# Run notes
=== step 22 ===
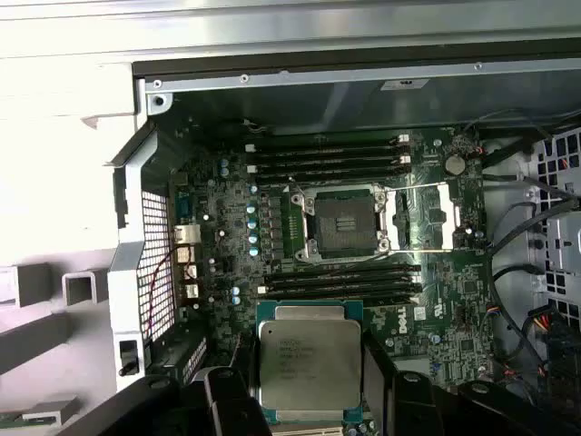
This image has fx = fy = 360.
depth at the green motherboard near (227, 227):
353 mm
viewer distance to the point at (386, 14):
384 mm
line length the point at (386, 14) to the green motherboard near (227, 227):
284 mm
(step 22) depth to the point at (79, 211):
364 mm
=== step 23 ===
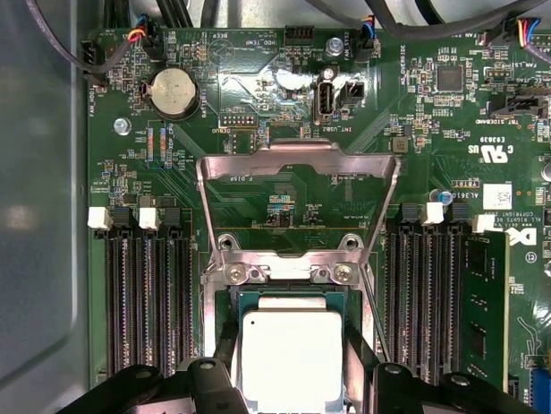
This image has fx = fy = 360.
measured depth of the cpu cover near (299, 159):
157 mm
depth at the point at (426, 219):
143 mm
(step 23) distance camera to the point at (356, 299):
157 mm
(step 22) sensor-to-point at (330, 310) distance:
153 mm
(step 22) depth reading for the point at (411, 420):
85 mm
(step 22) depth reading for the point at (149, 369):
215 mm
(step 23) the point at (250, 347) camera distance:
144 mm
